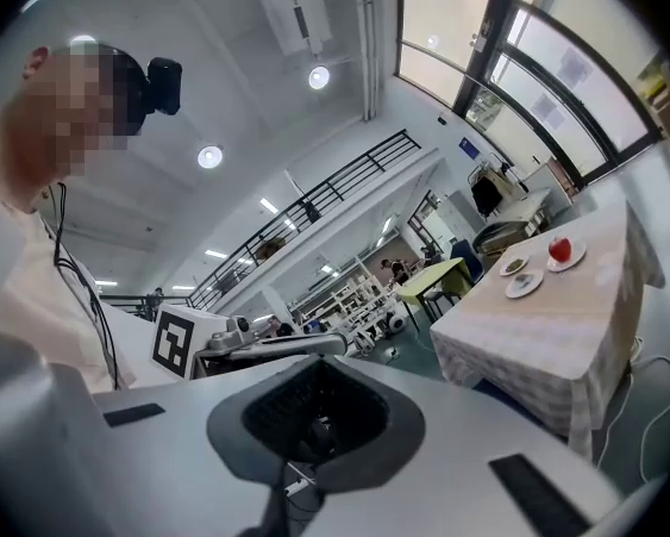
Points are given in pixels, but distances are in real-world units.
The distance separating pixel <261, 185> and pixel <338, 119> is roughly 9.7 feet.
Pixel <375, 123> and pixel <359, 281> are 14.8 feet apart.
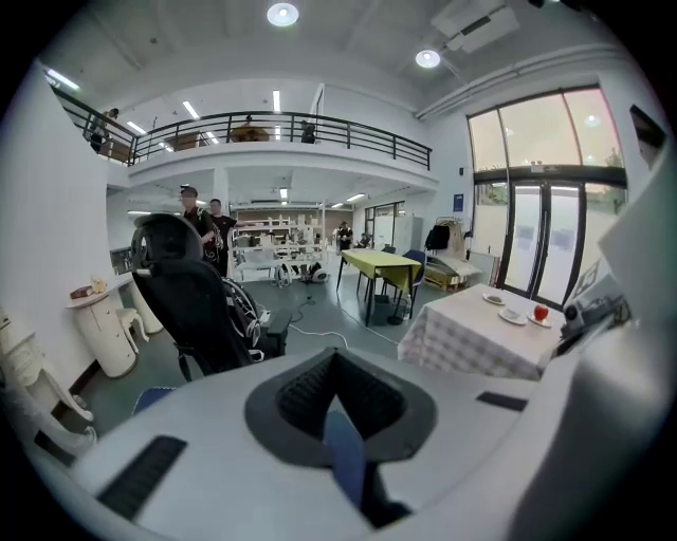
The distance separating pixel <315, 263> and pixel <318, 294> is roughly 2.8 feet.
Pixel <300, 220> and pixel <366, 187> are 8.9 feet apart.
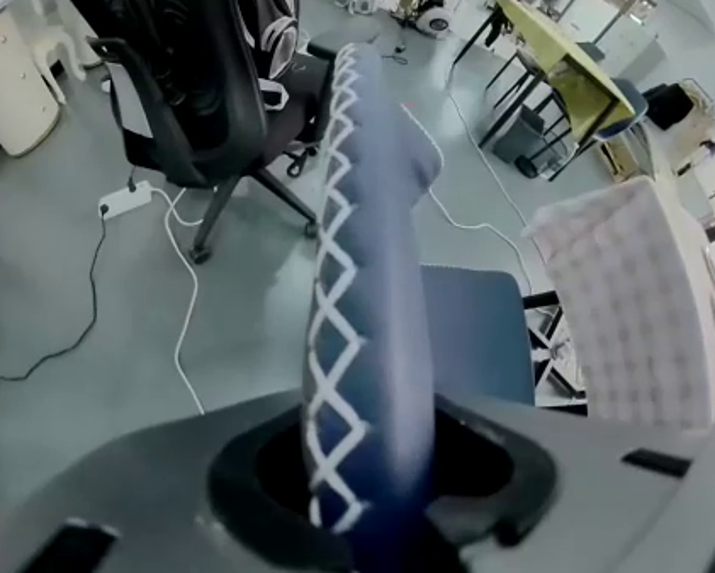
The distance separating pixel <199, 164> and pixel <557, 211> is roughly 2.8 feet.
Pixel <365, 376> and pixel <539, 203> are 5.7 feet apart.
